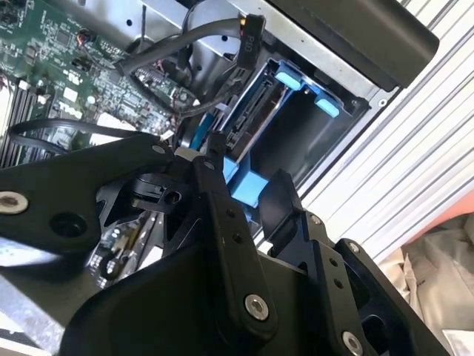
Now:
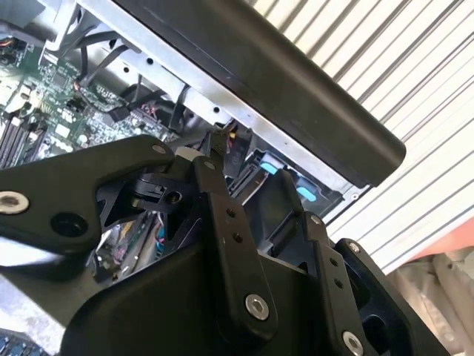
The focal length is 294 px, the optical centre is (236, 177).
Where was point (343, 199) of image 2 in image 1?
[369, 107]
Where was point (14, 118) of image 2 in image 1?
[21, 81]
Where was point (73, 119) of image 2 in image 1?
[80, 81]
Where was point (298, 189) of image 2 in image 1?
[319, 102]
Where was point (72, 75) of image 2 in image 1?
[75, 31]
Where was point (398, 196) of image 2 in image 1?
[424, 143]
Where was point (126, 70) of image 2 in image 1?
[129, 22]
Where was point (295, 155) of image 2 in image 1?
[312, 55]
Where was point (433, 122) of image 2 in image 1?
[460, 53]
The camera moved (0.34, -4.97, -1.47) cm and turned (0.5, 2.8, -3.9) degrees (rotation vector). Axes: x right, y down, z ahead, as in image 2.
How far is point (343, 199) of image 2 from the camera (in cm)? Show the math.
Match in image 1: (369, 107)
Lens distortion: small
Without the rotation = (369, 107) rotated by (-0.5, -2.8, 3.9) degrees = (356, 120)
Shift in y = 120 - 199 = -79 px
Pixels from centre = 120 - 177 = -57 px
Depth = (focal length * move down - pixels from centre * move ahead) / shift = (294 * (-4.97) - (-57) * (-1.47)) / (-79) = (-1461.18 - 83.79) / (-79) = -1544.97 / (-79) = 19.6 cm
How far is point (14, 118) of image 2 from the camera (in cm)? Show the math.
Match in image 1: (21, 81)
Lens distortion: small
Without the rotation = (21, 81) rotated by (-0.5, -2.8, 3.9) degrees = (6, 65)
Shift in y = 65 - 118 = -53 px
Pixels from centre = 65 - 177 = -112 px
Depth = (focal length * move down - pixels from centre * move ahead) / shift = (294 * (-4.97) - (-112) * (-1.47)) / (-53) = (-1461.18 - 164.64) / (-53) = -1625.82 / (-53) = 30.7 cm
